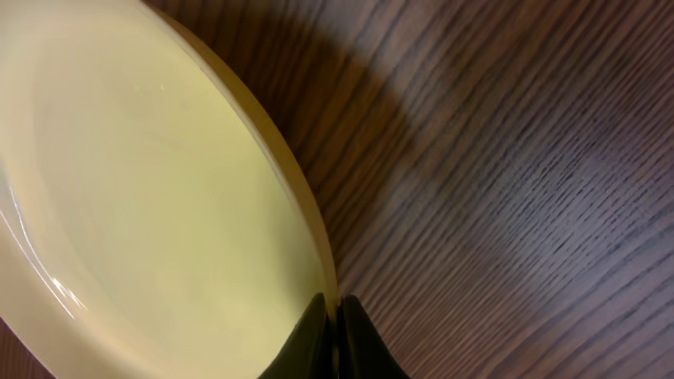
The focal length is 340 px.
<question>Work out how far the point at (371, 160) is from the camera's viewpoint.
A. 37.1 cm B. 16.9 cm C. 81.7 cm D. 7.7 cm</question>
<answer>B.</answer>
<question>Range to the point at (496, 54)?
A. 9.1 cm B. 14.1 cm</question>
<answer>B.</answer>
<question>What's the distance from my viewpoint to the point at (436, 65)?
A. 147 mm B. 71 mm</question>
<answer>A.</answer>
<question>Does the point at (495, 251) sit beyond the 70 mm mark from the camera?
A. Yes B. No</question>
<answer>A.</answer>
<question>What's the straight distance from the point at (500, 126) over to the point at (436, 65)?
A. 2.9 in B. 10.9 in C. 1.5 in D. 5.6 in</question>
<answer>C.</answer>
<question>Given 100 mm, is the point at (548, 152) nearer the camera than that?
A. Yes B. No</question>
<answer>B.</answer>
